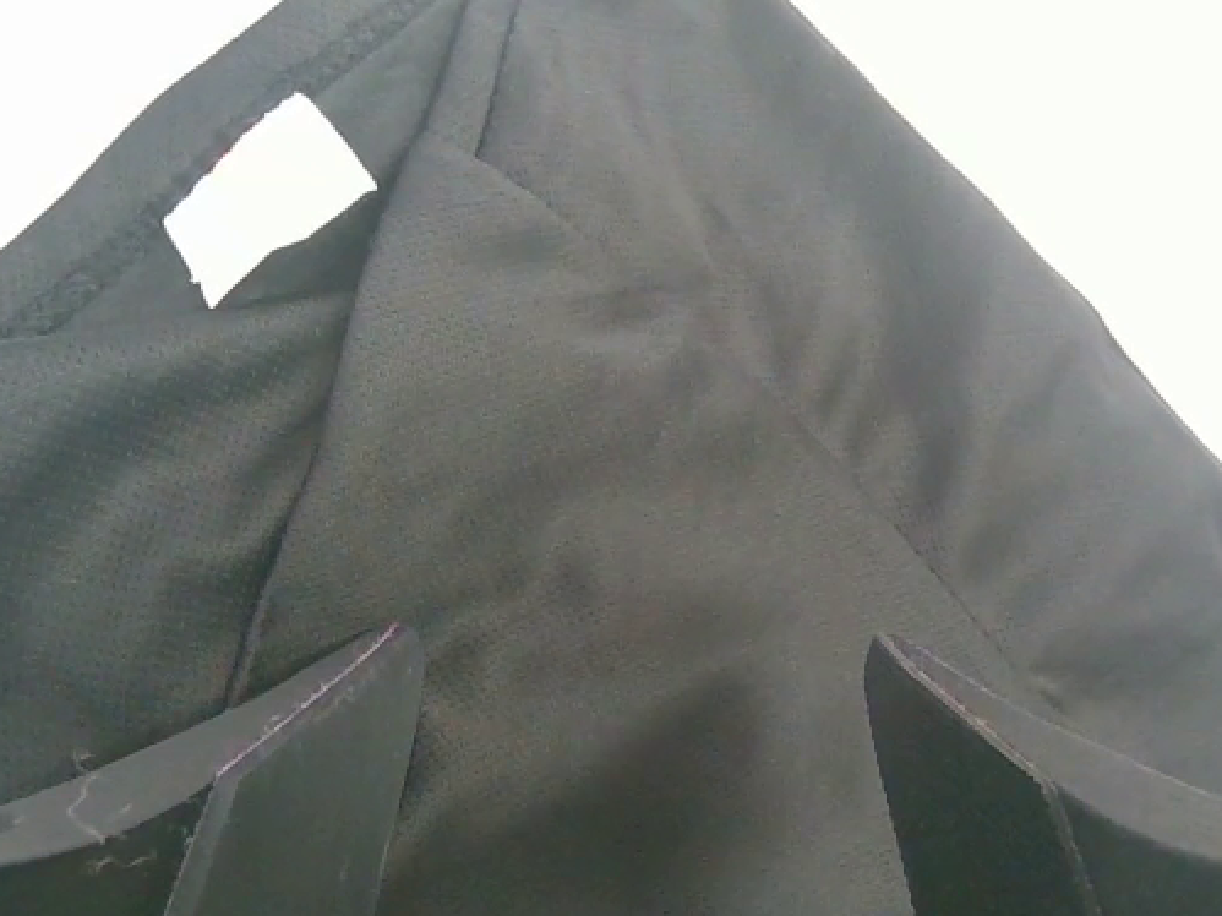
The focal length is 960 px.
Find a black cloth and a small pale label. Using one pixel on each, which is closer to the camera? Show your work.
Black cloth: pixel (677, 390), depth ≈ 18.0 cm
Small pale label: pixel (290, 175), depth ≈ 15.7 cm
Depths: 15.7 < 18.0
Closer: small pale label
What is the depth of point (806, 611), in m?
0.184
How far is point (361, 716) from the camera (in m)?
0.121
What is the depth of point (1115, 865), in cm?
6.9
